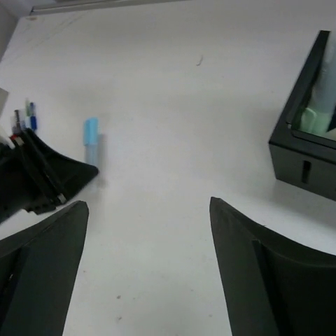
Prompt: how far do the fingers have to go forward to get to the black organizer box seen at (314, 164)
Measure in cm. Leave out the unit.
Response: 6.2

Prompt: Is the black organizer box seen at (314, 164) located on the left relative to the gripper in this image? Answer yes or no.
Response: No

